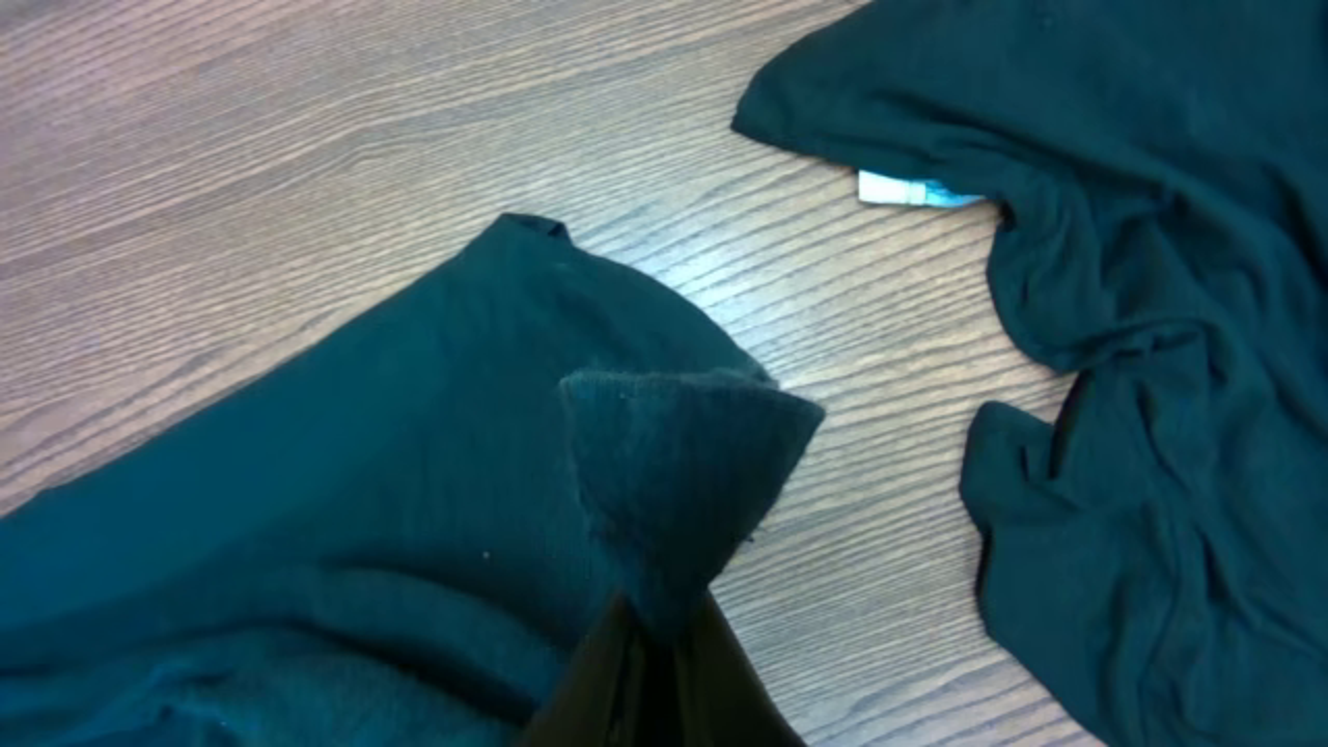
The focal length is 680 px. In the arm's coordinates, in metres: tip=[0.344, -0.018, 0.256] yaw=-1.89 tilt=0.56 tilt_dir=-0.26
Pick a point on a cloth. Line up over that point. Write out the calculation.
Cloth: at (1123, 115)
Spot straight below the gripper: (678, 502)
Gap right in the picture ≈ 0.225 m
Gap up in the picture ≈ 0.196 m
Picture right, in the arm's axes = (cos(yaw), sin(yaw)) = (cos(-1.89), sin(-1.89)) = (-0.314, -0.949)
Picture up, in the arm's axes = (-sin(yaw), cos(yaw)) = (0.949, -0.314)
Move = gap right * picture right + gap up * picture up = 0.225 * (-0.314, -0.949) + 0.196 * (0.949, -0.314) = (0.115, -0.275) m
Target = tip + move = (0.344, -0.018) + (0.115, -0.275) = (0.459, -0.293) m
Distance to move = sqrt(0.115^2 + (-0.275)^2) = 0.298 m
Lined up to begin with (within 0.02 m)? 0.298 >= 0.02, so no
